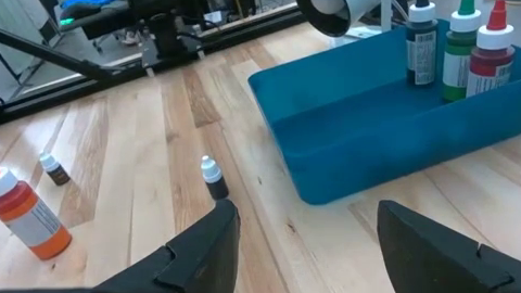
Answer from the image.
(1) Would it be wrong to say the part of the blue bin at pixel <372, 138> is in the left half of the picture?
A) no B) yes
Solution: B
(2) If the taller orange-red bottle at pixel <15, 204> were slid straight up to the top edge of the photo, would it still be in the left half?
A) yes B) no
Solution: A
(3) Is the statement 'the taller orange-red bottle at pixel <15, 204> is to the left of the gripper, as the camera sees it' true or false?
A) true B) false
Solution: A
